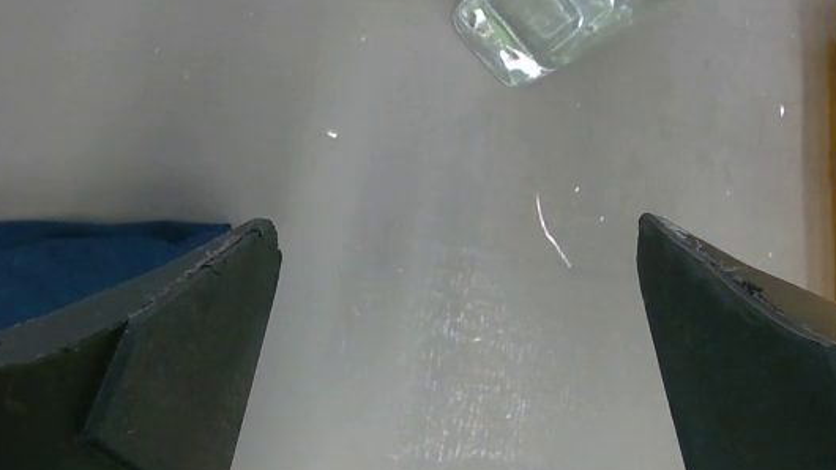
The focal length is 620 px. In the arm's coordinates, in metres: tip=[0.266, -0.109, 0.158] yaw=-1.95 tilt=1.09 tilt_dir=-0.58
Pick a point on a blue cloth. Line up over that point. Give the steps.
Blue cloth: at (7, 273)
Where the gripper would land: (346, 248)
Gap right in the picture ~ -0.125 m
Gap up in the picture ~ -0.011 m
Picture right, in the arm's axes = (cos(yaw), sin(yaw)) = (cos(-1.95), sin(-1.95)) = (-0.370, -0.929)
Picture up, in the arm's axes = (-sin(yaw), cos(yaw)) = (0.929, -0.370)
Move = gap right * picture right + gap up * picture up = -0.125 * (-0.370, -0.929) + (-0.011) * (0.929, -0.370) = (0.036, 0.120) m
New position = tip + move = (0.266, -0.109) + (0.036, 0.120) = (0.302, 0.011) m
Length of the move = sqrt(0.036**2 + 0.120**2) = 0.125 m
Lined up before the move (within 0.02 m)? 0.125 >= 0.02, so no
